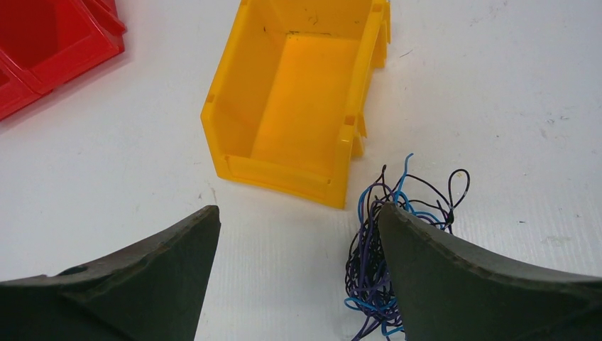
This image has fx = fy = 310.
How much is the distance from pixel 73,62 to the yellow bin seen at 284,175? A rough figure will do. roughly 313mm
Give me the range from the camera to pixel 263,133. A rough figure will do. roughly 312mm
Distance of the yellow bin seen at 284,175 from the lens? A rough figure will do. roughly 249mm
